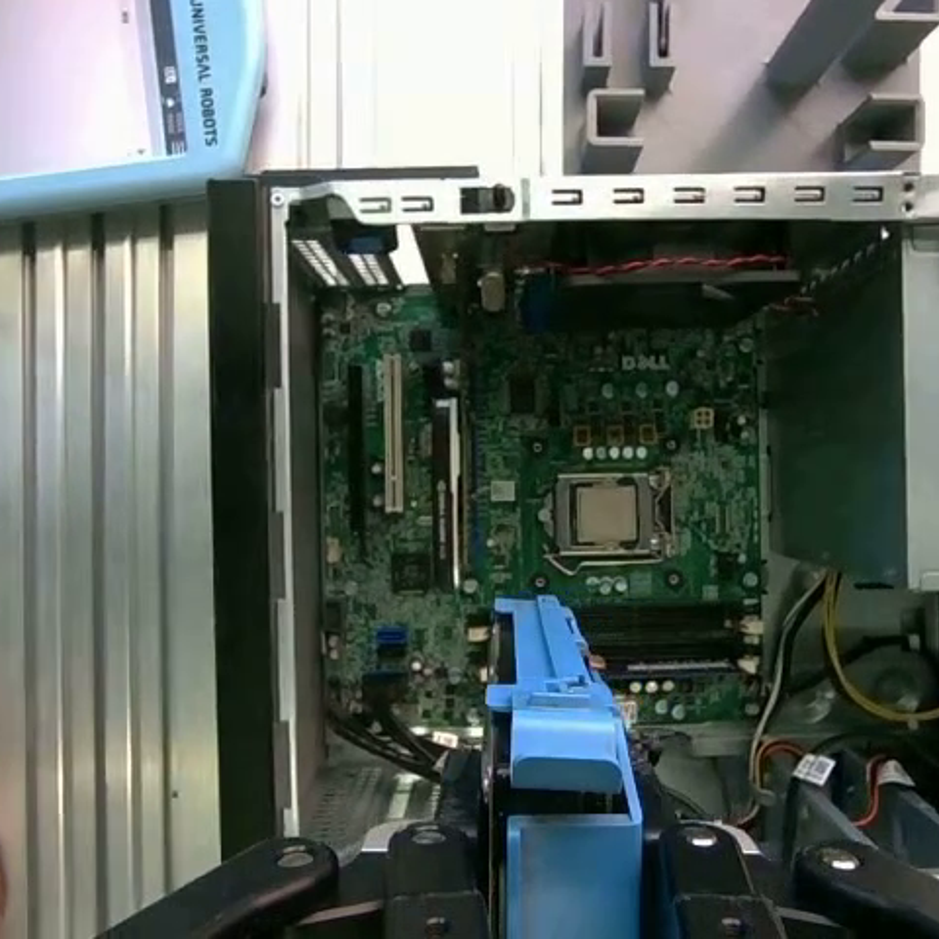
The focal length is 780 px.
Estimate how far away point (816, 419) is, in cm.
37.7
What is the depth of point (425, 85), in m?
0.45
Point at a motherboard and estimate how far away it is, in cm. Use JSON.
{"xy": [509, 458], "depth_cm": 43.1}
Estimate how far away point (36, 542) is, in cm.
44.6
